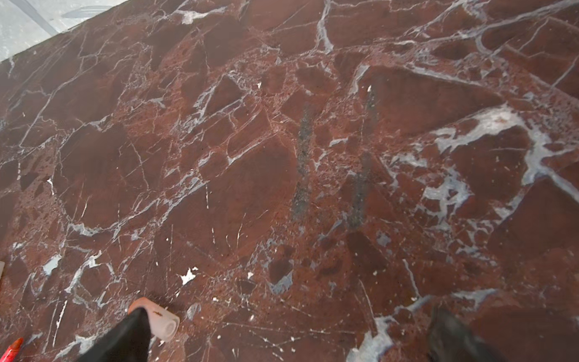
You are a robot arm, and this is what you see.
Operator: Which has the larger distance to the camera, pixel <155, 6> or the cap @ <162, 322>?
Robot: Pixel <155, 6> sits farther back.
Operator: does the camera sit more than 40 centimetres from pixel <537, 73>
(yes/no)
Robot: no
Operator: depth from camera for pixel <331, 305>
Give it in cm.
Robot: 18.1 centimetres, roughly.
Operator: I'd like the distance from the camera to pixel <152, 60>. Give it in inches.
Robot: I'd say 13.3 inches.
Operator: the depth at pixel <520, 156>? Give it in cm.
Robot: 17.4 centimetres.
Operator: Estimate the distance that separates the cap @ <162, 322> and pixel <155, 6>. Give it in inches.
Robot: Just about 15.1 inches.
